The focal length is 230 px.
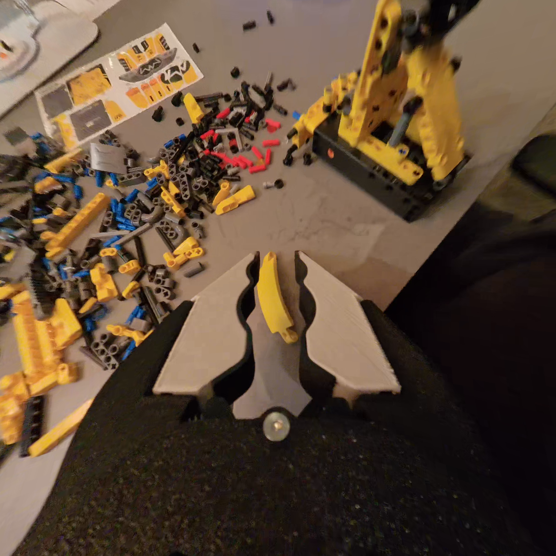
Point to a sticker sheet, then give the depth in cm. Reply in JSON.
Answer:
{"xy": [120, 87], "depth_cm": 28.0}

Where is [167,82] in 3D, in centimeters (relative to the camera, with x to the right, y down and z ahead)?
(-12.8, -22.6, 27.0)

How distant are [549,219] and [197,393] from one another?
0.394 meters

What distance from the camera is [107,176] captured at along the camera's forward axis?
0.240 m

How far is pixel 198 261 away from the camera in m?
0.200

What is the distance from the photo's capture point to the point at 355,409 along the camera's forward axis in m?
0.063

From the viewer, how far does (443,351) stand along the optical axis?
0.173 meters

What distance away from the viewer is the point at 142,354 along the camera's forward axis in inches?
2.86

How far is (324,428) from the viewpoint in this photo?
0.170ft

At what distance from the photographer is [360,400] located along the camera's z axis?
62 millimetres

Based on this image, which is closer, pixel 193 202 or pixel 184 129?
pixel 193 202

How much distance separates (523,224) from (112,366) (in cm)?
43.0

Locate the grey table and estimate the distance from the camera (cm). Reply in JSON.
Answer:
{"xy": [331, 216], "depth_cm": 19.6}

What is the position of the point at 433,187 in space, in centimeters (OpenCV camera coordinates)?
(10.9, -6.4, 16.4)

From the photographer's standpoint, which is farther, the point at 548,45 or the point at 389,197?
the point at 548,45

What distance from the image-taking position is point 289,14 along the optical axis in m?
0.277

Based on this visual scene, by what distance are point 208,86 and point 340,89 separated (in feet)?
0.555

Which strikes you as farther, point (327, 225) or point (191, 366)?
point (327, 225)

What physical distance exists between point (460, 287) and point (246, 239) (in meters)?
0.183
